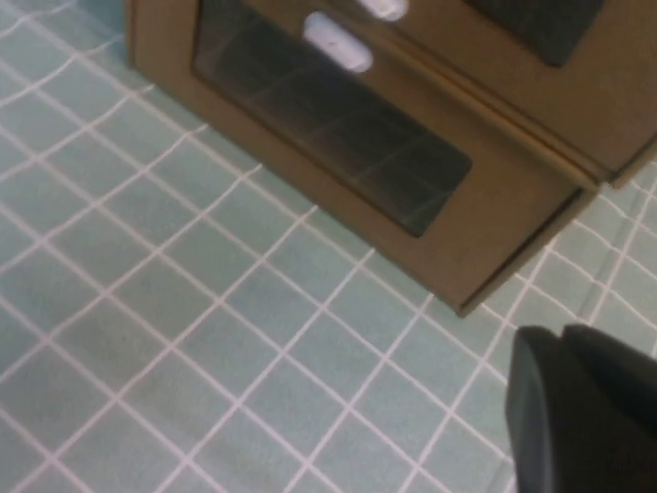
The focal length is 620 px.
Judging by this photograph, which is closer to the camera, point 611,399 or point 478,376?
point 611,399

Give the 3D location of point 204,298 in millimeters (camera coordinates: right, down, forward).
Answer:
(-66, 26, 356)

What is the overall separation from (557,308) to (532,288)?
2.1 centimetres

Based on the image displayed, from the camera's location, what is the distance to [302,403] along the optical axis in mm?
337

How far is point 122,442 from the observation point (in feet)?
0.99

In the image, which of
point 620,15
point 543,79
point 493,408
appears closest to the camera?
point 620,15

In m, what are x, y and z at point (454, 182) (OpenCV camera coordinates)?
(0.071, -0.038, 0.331)

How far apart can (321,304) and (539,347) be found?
0.27 m

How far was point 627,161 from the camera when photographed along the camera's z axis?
26.5 cm

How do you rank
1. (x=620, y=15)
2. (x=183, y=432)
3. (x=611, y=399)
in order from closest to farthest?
1. (x=611, y=399)
2. (x=620, y=15)
3. (x=183, y=432)

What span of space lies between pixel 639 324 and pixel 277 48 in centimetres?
30.4

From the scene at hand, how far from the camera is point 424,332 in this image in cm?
38.1

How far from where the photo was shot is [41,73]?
412 mm

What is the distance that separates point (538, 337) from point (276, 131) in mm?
304

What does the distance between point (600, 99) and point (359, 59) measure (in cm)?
11.5

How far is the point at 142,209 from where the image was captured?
0.38m

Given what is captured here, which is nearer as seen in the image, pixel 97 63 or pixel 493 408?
pixel 493 408

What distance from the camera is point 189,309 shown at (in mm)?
349

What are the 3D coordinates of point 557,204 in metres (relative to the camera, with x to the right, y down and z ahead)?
(0.114, -0.023, 0.301)

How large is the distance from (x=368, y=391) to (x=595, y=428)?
0.28 meters

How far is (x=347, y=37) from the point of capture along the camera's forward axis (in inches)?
12.17

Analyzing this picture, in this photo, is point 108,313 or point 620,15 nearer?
point 620,15

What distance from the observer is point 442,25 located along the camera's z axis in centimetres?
27.6
